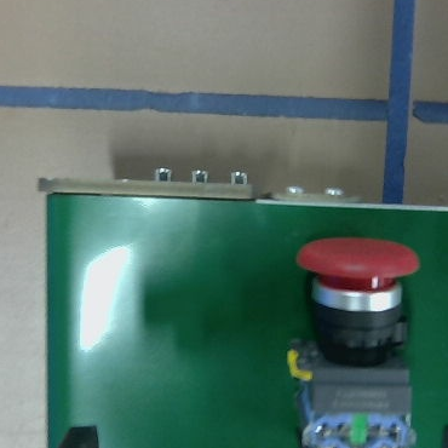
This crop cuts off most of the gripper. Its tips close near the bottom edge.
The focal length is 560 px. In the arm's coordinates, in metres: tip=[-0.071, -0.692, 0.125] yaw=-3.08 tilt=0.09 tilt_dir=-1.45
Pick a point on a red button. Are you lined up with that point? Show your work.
Red button: pixel (345, 263)
Where the gripper would land: (266, 381)
Error right in the image ≈ 0.029 m
Error up in the image ≈ 0.045 m
Image right, in the arm's axes = (cos(yaw), sin(yaw)) = (cos(-3.08), sin(-3.08)) = (-0.998, -0.062)
Image up, in the arm's axes = (-sin(yaw), cos(yaw)) = (0.062, -0.998)
Move = error right · image right + error up · image up = 0.029 · (-0.998, -0.062) + 0.045 · (0.062, -0.998) = (-0.026, -0.047) m
Target = tip + move = (-0.071, -0.692) + (-0.026, -0.047) = (-0.097, -0.739) m
Distance to move = √((-0.026)² + (-0.047)²) = 0.054 m
Lined up (within 0.02 m)? 0.054 ≥ 0.02, so no
